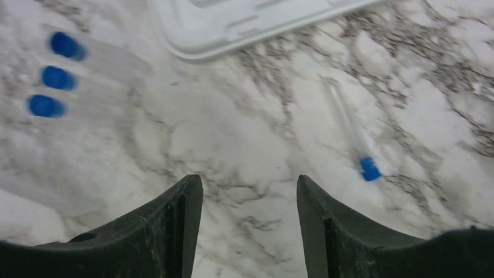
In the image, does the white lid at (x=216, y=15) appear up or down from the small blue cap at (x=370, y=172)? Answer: up
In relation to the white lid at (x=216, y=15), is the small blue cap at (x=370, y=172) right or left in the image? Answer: right
